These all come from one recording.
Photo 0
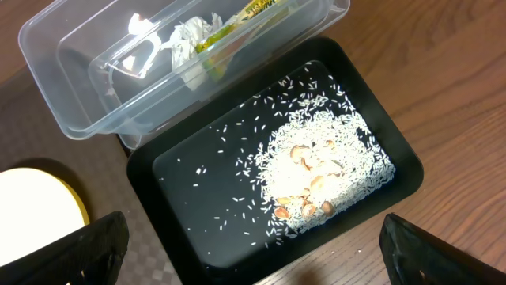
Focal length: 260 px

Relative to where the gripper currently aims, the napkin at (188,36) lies 0.074 m left and 0.059 m up.
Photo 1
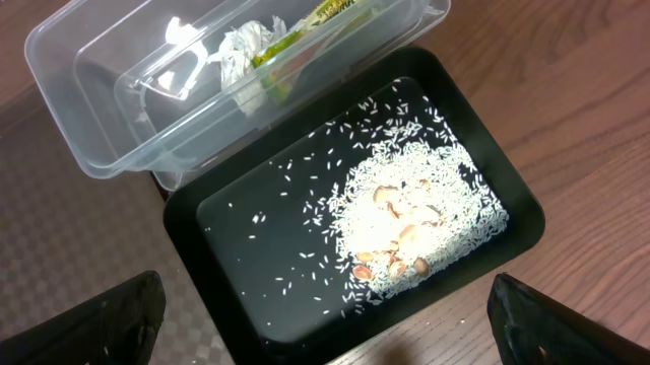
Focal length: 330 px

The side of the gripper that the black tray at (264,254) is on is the left.
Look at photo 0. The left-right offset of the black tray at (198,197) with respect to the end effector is 0.065 m left.
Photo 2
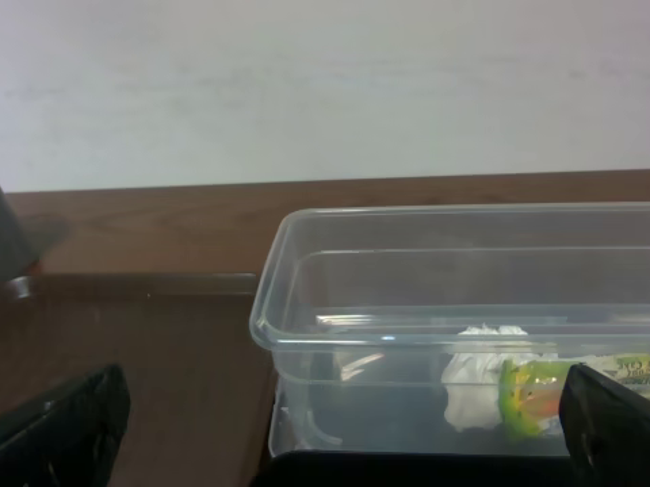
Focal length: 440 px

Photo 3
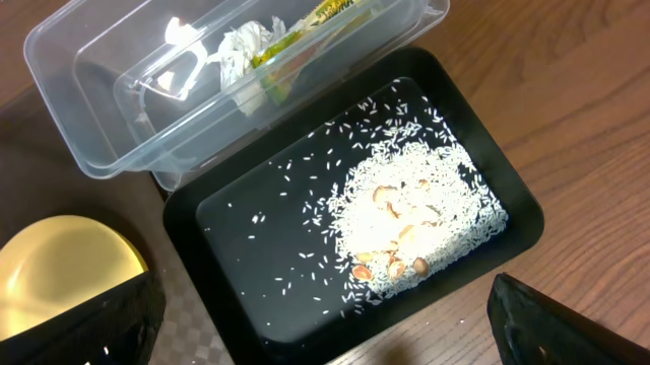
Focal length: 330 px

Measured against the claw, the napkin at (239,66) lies left.
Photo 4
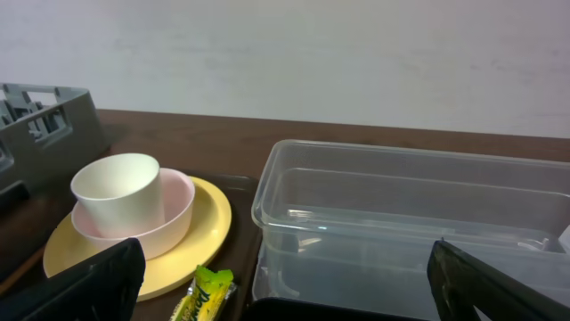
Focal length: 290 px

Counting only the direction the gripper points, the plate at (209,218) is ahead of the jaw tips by 0.210 m.
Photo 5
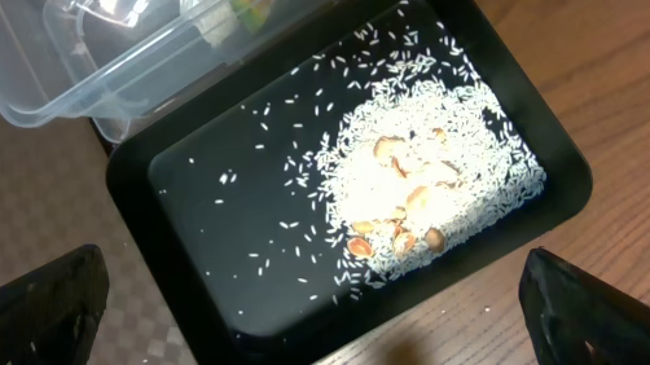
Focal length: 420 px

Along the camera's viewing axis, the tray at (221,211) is 0.312 m out.
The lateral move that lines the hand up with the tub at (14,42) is 0.199 m left.
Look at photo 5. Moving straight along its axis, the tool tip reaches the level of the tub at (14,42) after 0.206 m.
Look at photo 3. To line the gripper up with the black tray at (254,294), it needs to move 0.064 m left.
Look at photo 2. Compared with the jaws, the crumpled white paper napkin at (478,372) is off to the right.
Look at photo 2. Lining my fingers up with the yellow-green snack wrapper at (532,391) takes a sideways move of 0.111 m right.
